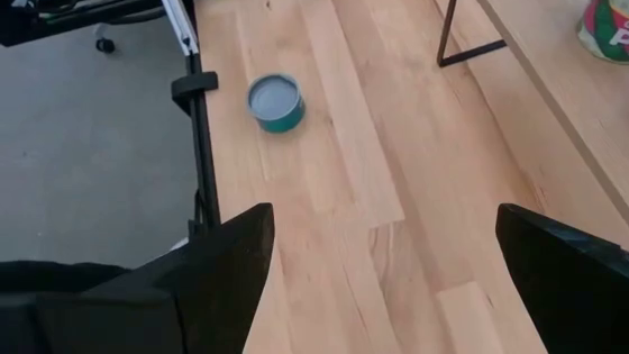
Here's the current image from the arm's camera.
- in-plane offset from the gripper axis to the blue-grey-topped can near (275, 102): left: 10.8 cm; down: 3.8 cm
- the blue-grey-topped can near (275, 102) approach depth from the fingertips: 32.7 cm
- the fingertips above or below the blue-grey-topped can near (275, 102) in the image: below
